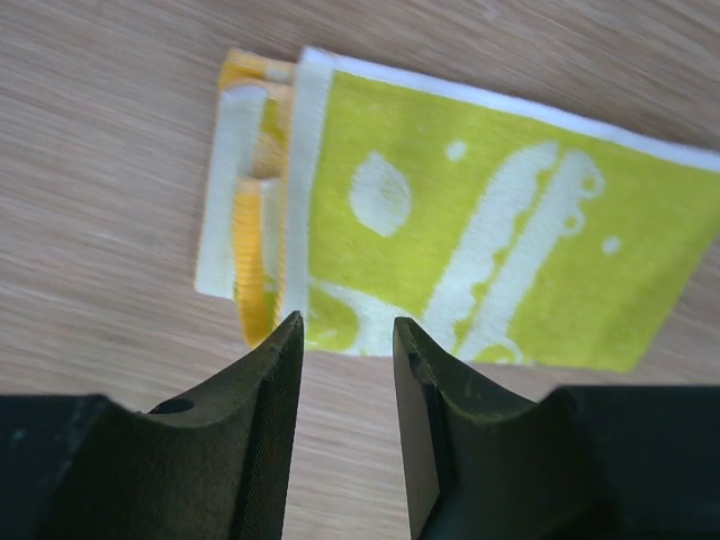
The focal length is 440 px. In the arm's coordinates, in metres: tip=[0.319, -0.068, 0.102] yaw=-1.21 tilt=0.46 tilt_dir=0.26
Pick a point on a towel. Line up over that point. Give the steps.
Towel: at (541, 233)
Spot straight below the gripper: (344, 245)
Offset right in the image ~ 0.098 m
Offset up in the image ~ 0.006 m
Image right, in the arm's axes = (cos(yaw), sin(yaw)) = (cos(-1.21), sin(-1.21)) = (0.353, -0.936)
Image up, in the arm's axes = (-sin(yaw), cos(yaw)) = (0.936, 0.353)
Move = offset right * image right + offset up * image up = 0.098 * (0.353, -0.936) + 0.006 * (0.936, 0.353) = (0.040, -0.090) m
Target = tip + move = (0.319, -0.068) + (0.040, -0.090) = (0.359, -0.158) m
Distance to move = sqrt(0.040**2 + (-0.090)**2) = 0.098 m
Lined up before moving (within 0.02 m)? 0.098 >= 0.02, so no
